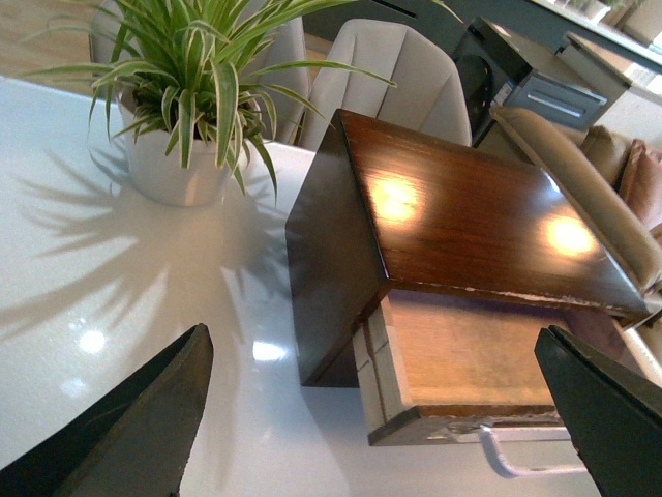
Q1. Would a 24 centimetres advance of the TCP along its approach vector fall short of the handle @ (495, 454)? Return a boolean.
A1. False

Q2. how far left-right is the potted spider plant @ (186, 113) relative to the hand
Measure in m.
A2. Left by 0.144 metres.

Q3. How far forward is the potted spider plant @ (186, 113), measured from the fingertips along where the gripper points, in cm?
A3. 32.5 centimetres.

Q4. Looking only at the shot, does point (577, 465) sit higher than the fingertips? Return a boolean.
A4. False.

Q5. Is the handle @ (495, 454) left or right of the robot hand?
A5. Right.

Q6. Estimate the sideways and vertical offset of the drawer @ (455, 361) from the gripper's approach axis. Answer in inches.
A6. Right by 4.6 inches and down by 9.1 inches.

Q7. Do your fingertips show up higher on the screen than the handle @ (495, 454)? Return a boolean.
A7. True.

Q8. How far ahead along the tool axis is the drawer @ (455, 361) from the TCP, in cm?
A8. 22.7 centimetres.

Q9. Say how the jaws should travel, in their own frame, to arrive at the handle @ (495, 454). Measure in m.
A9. Right by 0.120 metres, down by 0.224 metres and forward by 0.120 metres.

